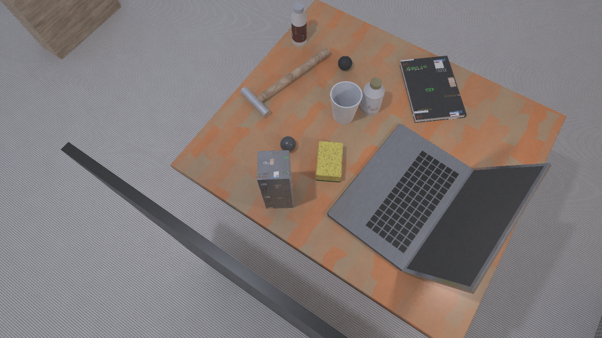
Estimate the distance between the camera and the laptop at x=435, y=209. I need it in mm. Tell me briefly. Answer: Approximately 981 mm.
What is the depth value of the spot at x=426, y=75? I need it in mm. Tell me briefly. Answer: Around 1144 mm.
The hammer at x=281, y=84 is how far from the camera? I need it in mm. Tell me briefly. Answer: Roughly 1133 mm.
